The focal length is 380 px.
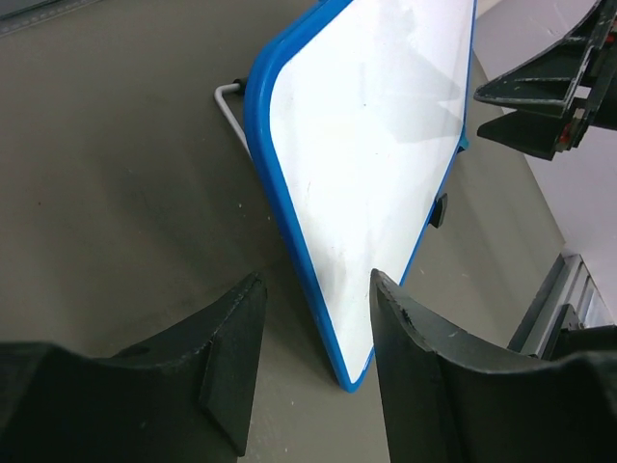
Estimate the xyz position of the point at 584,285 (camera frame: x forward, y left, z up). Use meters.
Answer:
(0.670, -0.488, -0.097)

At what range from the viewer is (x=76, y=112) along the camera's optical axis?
183 mm

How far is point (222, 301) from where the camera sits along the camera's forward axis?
110 millimetres

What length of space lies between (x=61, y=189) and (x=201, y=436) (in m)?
0.14

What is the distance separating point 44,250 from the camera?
156 mm

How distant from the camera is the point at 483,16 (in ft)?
2.30

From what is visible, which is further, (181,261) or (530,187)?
(530,187)

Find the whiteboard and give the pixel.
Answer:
(376, 164)

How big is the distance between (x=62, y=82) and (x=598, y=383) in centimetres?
22.8

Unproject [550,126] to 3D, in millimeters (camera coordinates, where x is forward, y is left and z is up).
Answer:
(408, -260, 115)

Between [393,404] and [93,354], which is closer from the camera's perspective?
[393,404]

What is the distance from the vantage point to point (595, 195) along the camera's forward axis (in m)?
0.68

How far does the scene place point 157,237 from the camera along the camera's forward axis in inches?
7.49

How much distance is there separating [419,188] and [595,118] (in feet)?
0.67

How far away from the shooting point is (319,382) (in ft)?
0.74

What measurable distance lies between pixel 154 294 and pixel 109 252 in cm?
2.8

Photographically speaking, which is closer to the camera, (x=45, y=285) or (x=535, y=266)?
(x=45, y=285)

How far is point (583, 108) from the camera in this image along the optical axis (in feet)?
1.09
